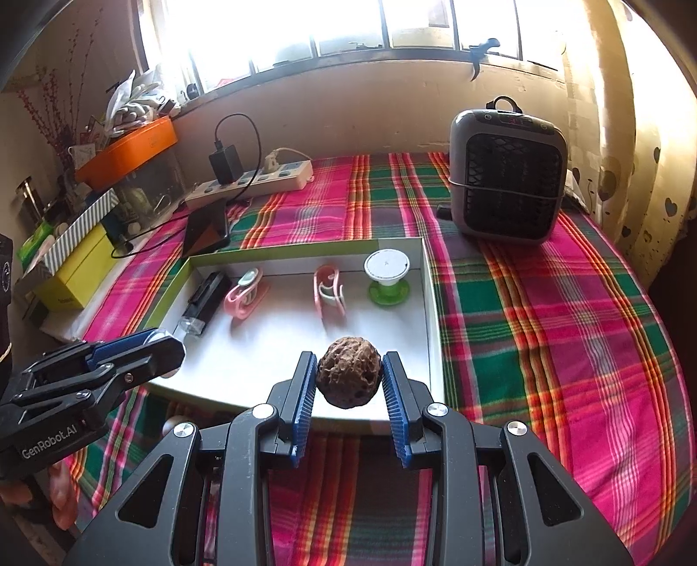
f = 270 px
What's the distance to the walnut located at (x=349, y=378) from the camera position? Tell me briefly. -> 4.1 inches, roughly.
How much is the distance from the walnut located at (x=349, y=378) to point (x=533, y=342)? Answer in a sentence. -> It comes to 6.0 inches.
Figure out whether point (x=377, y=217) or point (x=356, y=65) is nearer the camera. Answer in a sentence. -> Point (x=377, y=217) is the nearer one.
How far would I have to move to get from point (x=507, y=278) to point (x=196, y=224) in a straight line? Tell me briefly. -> Close to 16.9 inches.
